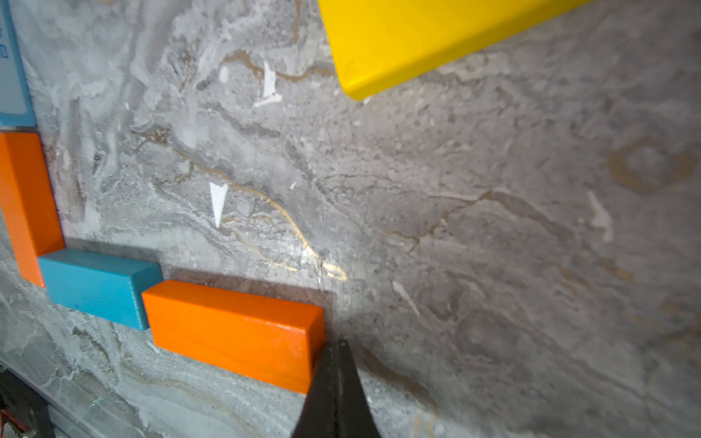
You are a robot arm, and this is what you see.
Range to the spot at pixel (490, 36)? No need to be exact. 6 centimeters
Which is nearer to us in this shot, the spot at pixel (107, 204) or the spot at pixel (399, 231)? the spot at pixel (399, 231)
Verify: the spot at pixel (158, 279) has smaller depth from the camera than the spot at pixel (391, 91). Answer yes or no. no
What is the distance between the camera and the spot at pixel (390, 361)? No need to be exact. 9 centimeters
